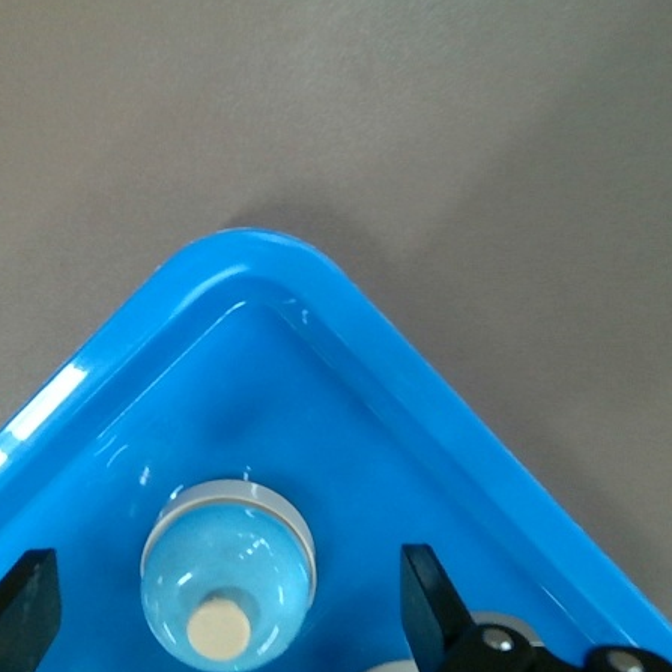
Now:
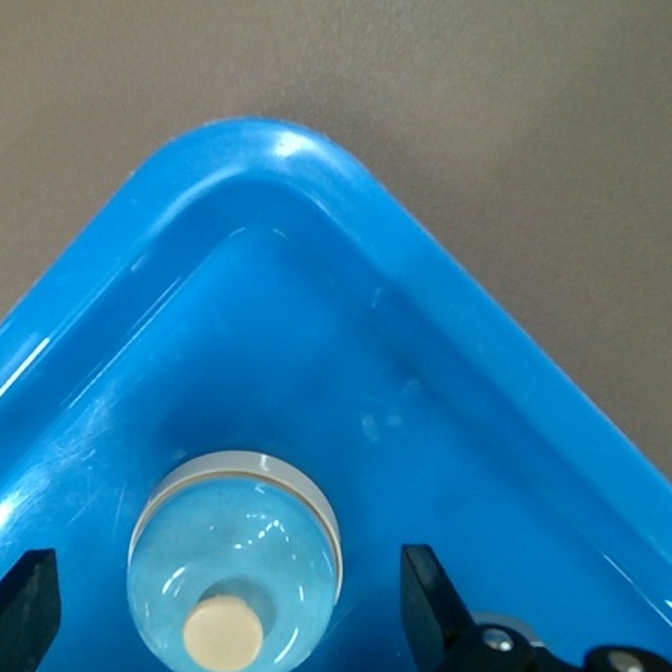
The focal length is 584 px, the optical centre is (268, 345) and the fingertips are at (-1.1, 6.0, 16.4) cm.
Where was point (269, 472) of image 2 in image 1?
[258, 499]
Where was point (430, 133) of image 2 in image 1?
[380, 221]
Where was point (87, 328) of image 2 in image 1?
[116, 383]
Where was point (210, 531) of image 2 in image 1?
[209, 547]
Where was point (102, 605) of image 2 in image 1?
[116, 604]
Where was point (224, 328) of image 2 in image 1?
[224, 383]
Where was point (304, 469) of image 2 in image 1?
[287, 497]
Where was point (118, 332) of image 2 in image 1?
[138, 384]
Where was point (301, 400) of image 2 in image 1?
[284, 441]
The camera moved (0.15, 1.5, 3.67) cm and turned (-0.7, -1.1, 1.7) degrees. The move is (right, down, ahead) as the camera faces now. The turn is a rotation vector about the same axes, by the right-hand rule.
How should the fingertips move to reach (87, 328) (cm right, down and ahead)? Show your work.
In image 1: (116, 383)
Lens distortion: small
Without the rotation = (116, 383) rotated by (0.7, 1.1, -1.7) degrees = (129, 380)
Shift in y = 380 − 328 = 52 px
Pixels from centre = 380 − 345 = 35 px
Depth = (focal length × move down − pixels from centre × move ahead) / shift = (584 × 1.5 − 35 × 3.67) / 52 = (876 − 128.45) / 52 = 747.55 / 52 = 14.4 cm
Right of the camera = (x − centre x) × depth / focal length = (87 − 268) × 14.4 / 584 = -4.5 cm
Down from the camera = (y − centre y) × depth / focal length = (328 − 345) × 14.4 / 584 = -0.4 cm
Offset = (right, down, depth) − fingertips = (-4.5, -0.4, 14.4) − (-1.1, 6.0, 16.4) = (-3.4, -6.4, -2.0) cm
Between the fingers? no
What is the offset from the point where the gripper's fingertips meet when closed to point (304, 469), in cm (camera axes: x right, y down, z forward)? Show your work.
In image 1: (287, 497)
Lens distortion: small
Without the rotation = (287, 497) rotated by (0.7, 1.1, -1.7) degrees = (303, 489)
Shift in y = 489 − 469 = 20 px
Pixels from centre = 489 − 345 = 144 px
Depth = (focal length × move down − pixels from centre × move ahead) / shift = (584 × 1.5 − 144 × 3.67) / 20 = (876 − 528.48) / 20 = 347.52 / 20 = 17.4 cm
Right of the camera = (x − centre x) × depth / focal length = (304 − 268) × 17.4 / 584 = 1.1 cm
Down from the camera = (y − centre y) × depth / focal length = (469 − 345) × 17.4 / 584 = 3.7 cm
Offset = (right, down, depth) − fingertips = (1.1, 3.7, 17.4) − (-1.1, 6.0, 16.4) = (2.2, -2.3, 1.0) cm
Between the fingers? no
